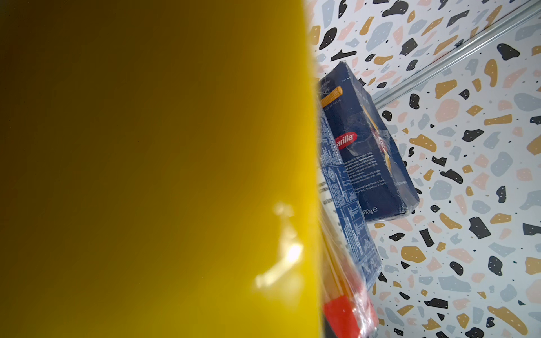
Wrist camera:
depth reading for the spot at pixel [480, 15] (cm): 42.5
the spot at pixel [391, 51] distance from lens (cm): 45.2
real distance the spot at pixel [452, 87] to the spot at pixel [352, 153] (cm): 56.4
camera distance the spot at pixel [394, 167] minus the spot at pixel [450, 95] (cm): -25.7
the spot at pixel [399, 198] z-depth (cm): 20.5
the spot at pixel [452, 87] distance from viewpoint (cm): 53.8
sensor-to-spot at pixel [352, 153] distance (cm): 23.0
